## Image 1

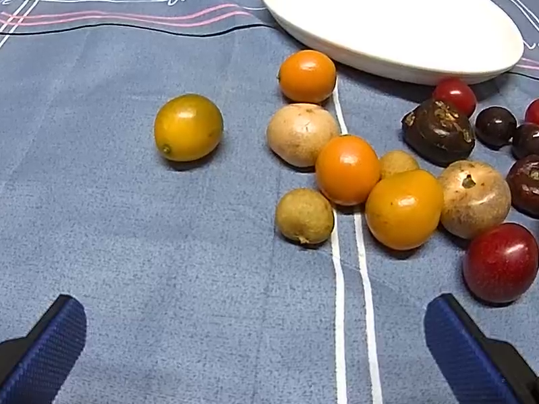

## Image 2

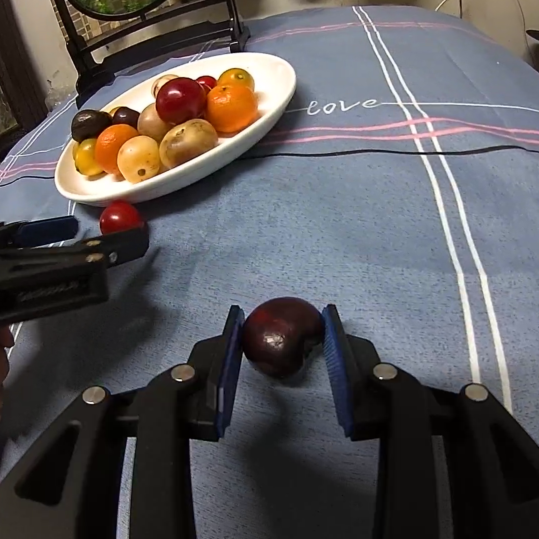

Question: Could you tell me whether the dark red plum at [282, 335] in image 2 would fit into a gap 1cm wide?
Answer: no

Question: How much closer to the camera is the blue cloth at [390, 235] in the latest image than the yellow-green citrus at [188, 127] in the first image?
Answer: 6.1cm

